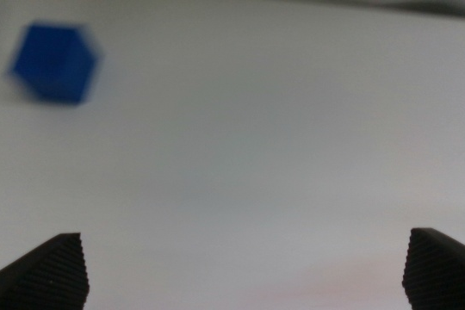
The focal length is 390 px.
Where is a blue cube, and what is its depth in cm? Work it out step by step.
Location: (52, 63)
Endpoints: (43, 100), (66, 26)
Size in pixels = √((66 - 43)² + (100 - 26)²) = 77 px
Physical size ≈ 7.3 cm
Depth = focal length × physical size / size in pixels = 390 × 7.3 / 77 = 37.0 cm
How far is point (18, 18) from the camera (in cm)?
40.8
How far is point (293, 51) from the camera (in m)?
0.382
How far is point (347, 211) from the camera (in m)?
0.336
